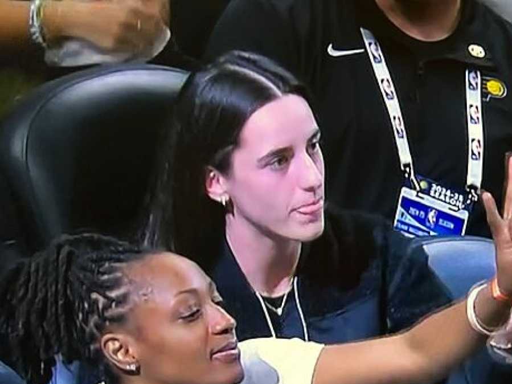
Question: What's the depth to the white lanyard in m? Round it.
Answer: Around 2.3 metres.

